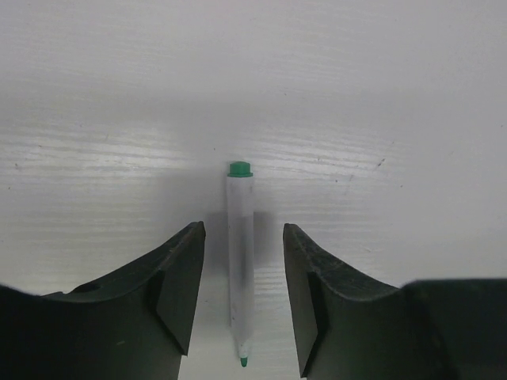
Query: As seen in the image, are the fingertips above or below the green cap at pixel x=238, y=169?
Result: Below.
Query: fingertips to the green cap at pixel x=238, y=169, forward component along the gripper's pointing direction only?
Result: About 2.2 cm.
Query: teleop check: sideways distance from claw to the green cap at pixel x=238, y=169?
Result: Left: 0.2 cm.
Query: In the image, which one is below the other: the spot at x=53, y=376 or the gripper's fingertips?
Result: The spot at x=53, y=376.
